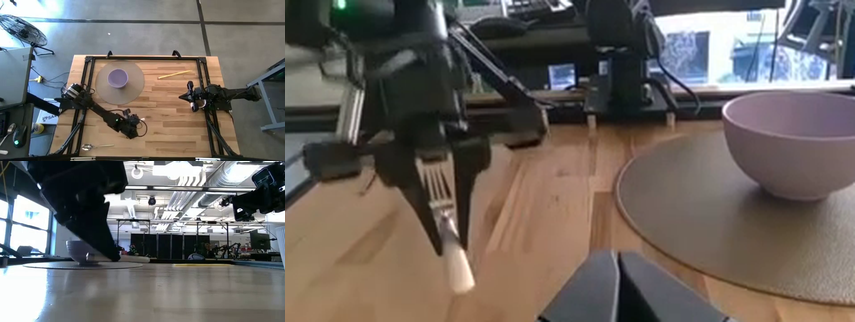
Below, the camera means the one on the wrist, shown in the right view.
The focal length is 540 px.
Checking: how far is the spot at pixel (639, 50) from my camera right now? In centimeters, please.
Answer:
71.1 centimeters
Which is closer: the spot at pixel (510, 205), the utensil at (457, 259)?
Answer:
the utensil at (457, 259)
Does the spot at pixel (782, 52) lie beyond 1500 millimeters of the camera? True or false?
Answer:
true
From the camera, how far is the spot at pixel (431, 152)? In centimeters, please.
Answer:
38.9 centimeters
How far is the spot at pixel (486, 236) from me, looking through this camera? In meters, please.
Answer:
0.466 meters
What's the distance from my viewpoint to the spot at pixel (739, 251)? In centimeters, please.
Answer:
41.6 centimeters
